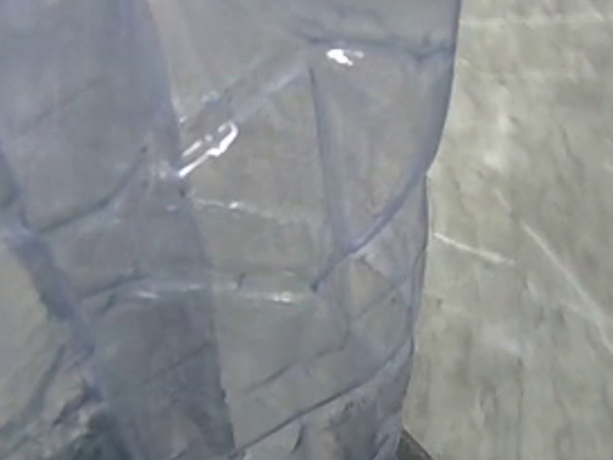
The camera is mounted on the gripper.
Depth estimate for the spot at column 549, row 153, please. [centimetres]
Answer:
Roughly 32.1 centimetres
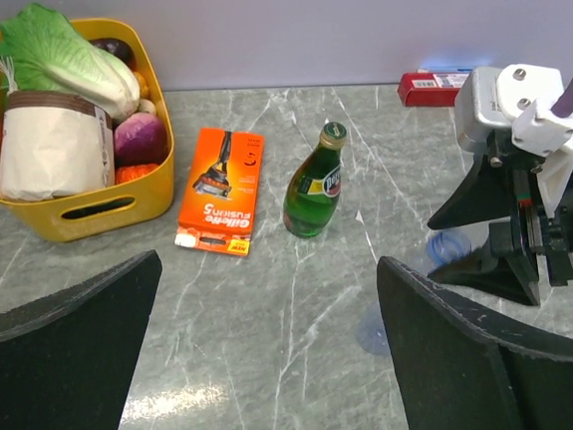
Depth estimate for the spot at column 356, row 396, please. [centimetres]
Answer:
Roughly 45.5 centimetres
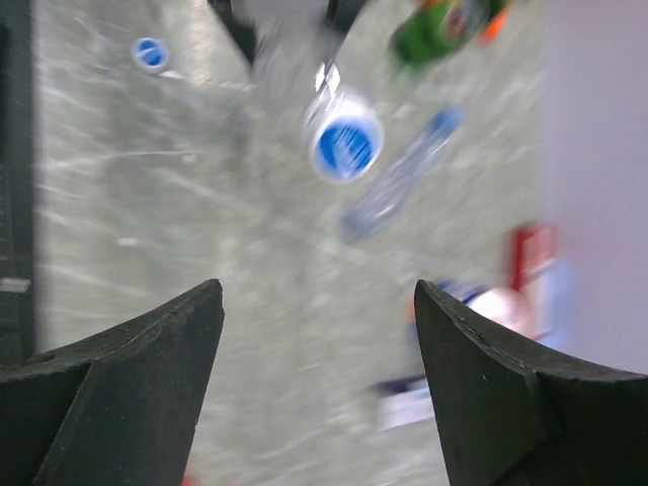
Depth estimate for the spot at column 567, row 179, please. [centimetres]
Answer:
Roughly 65.6 centimetres
